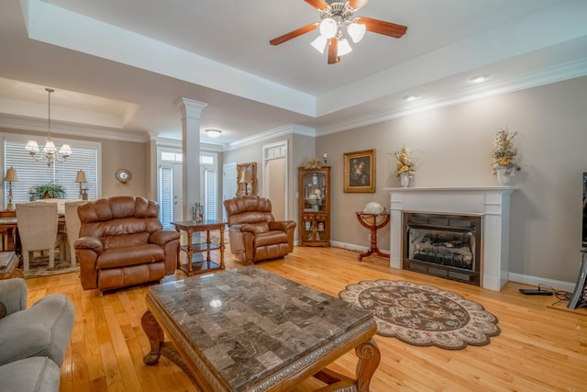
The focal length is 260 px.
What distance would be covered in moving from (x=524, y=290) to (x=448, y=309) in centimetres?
128

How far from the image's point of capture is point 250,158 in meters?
7.16

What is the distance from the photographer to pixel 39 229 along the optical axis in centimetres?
381

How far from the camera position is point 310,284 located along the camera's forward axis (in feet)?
11.0

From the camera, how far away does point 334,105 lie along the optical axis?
473 centimetres

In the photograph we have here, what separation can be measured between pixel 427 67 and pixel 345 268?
10.1 feet

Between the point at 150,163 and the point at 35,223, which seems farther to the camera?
the point at 150,163

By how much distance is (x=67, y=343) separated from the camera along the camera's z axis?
132 cm

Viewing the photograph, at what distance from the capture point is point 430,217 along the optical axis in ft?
12.5

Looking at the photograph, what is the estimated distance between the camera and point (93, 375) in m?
1.69

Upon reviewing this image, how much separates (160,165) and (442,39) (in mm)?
6617

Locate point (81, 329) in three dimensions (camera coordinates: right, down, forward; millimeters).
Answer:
(-1836, 1150, 2252)

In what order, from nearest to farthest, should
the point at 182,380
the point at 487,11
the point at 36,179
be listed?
1. the point at 182,380
2. the point at 487,11
3. the point at 36,179

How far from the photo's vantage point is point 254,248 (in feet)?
13.8

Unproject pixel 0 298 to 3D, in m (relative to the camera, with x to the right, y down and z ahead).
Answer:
(-1.64, 0.58, 1.46)

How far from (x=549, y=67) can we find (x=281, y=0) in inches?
128

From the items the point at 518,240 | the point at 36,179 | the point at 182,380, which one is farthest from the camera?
the point at 36,179

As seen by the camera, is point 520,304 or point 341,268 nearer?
point 520,304

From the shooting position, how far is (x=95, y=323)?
236 centimetres

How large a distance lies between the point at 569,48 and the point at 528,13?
552 mm

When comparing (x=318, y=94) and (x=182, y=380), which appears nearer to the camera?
(x=182, y=380)

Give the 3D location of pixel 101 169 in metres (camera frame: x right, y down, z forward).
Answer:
(-4.55, -0.63, 6.16)

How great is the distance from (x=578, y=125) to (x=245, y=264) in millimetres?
4746
